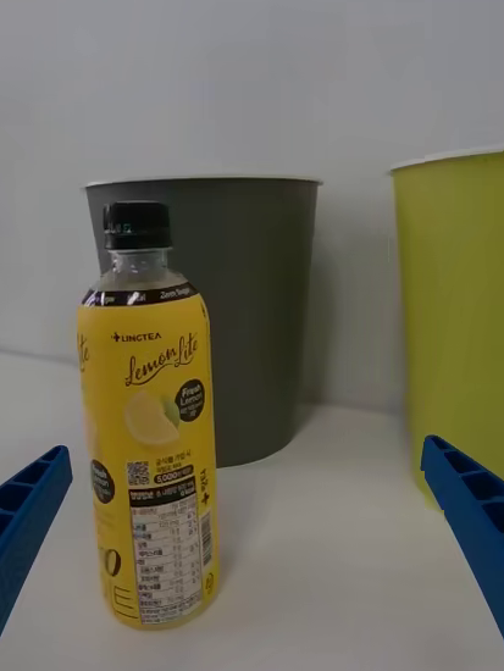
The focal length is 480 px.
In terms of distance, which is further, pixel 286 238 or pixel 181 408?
pixel 286 238

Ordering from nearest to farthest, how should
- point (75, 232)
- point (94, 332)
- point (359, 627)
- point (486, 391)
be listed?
point (94, 332)
point (359, 627)
point (486, 391)
point (75, 232)

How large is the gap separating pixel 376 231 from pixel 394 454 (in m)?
0.207

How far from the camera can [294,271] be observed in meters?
0.386

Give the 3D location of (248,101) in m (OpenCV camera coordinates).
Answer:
(-0.004, -0.238, 0.476)

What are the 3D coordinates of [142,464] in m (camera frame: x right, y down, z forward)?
(-0.049, 0.057, 0.215)

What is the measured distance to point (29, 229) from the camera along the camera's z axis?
65.6 cm

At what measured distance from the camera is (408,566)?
0.916ft

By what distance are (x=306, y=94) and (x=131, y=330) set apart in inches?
13.94

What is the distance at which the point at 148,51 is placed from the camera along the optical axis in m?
0.507

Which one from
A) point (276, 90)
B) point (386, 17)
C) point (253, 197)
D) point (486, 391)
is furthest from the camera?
point (276, 90)

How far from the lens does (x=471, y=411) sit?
0.293m

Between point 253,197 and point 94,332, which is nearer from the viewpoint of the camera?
point 94,332

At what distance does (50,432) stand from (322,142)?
1.269 feet

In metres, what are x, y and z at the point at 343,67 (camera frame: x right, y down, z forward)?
(0.084, -0.247, 0.429)

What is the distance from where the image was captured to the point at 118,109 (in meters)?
0.543

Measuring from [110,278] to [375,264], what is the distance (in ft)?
1.043

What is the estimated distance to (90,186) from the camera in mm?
348

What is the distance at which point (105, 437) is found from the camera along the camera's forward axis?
0.214 m

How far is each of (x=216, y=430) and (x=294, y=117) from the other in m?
0.308

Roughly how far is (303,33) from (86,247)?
1.204 ft

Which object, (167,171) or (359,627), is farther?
(167,171)

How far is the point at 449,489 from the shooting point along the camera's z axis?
0.469ft
